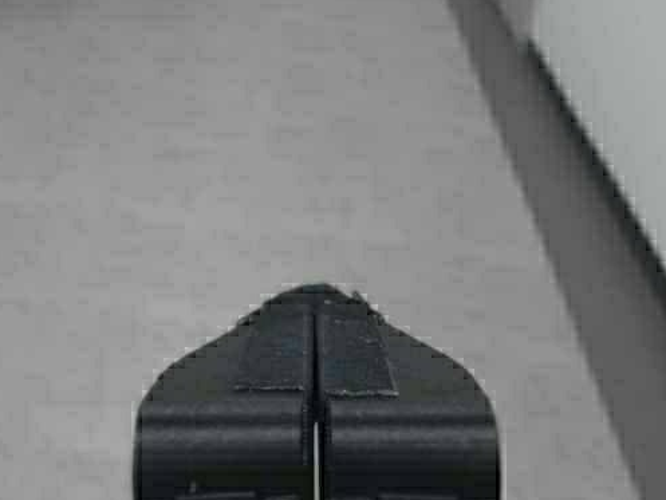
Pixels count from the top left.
the surface at (x=442, y=252) depth (from camera) ... 2.2 metres
closer one (the surface at (x=142, y=237), the surface at (x=164, y=119)) ... the surface at (x=142, y=237)
the surface at (x=555, y=207) depth from viewpoint ... 2.5 metres
